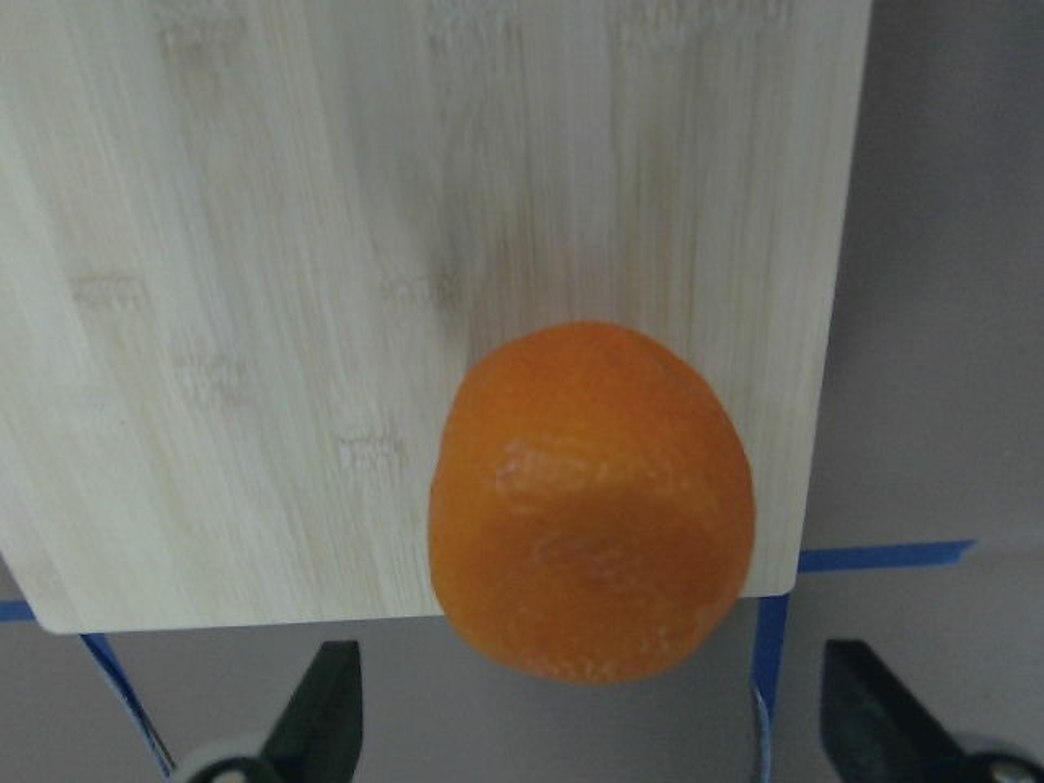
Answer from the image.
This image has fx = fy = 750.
### Can I get the width of the orange? Tell me briefly.
0.063 meters or so.

### How far back from the lens is the orange? Answer in a sentence.
The depth is 0.132 meters.

